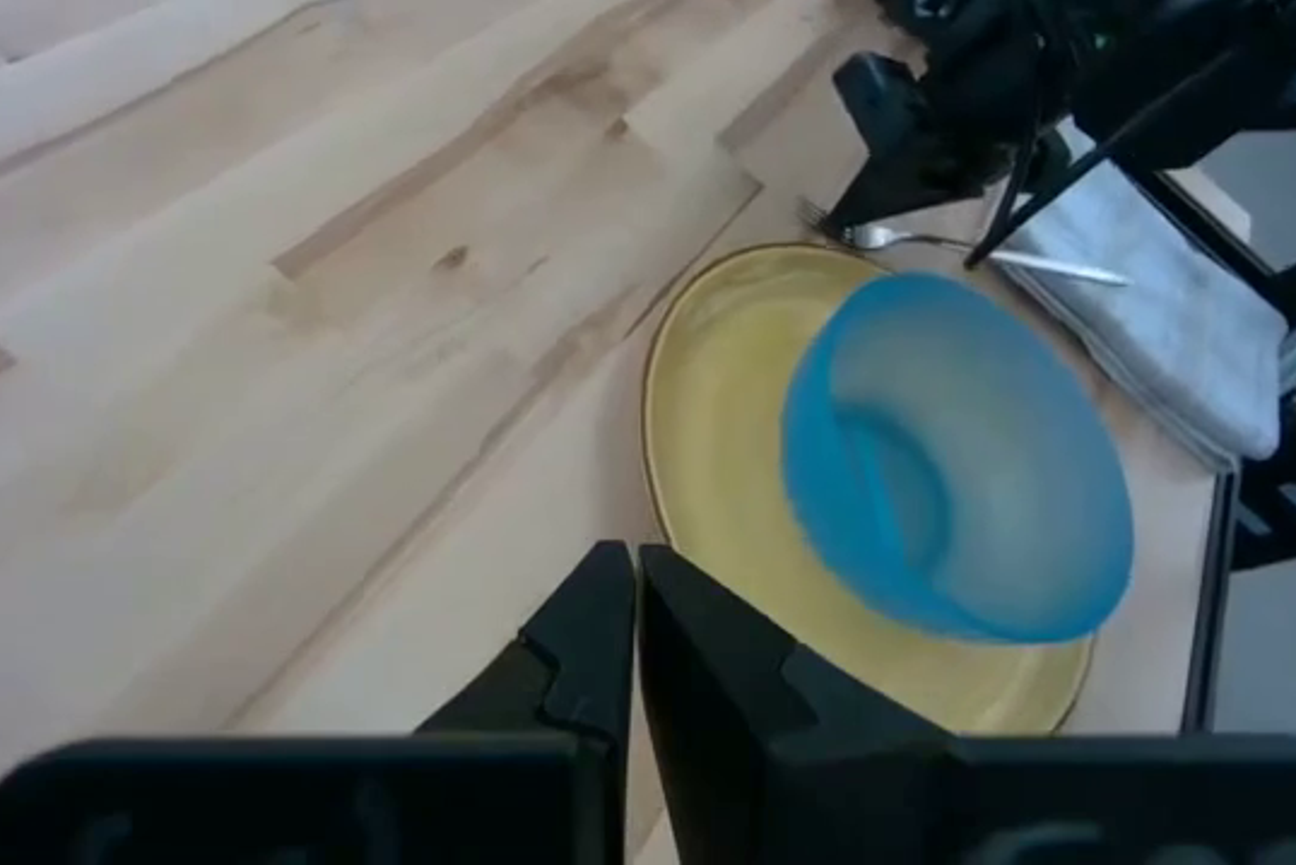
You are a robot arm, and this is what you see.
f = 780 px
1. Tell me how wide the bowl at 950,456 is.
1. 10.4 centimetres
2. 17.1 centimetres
2. 17.1 centimetres
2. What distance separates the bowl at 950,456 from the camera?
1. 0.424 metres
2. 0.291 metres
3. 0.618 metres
1. 0.424 metres
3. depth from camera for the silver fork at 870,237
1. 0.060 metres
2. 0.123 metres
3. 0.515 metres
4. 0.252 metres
3. 0.515 metres
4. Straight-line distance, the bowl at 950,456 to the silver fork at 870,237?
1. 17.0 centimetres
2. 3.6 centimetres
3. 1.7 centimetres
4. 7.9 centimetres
1. 17.0 centimetres
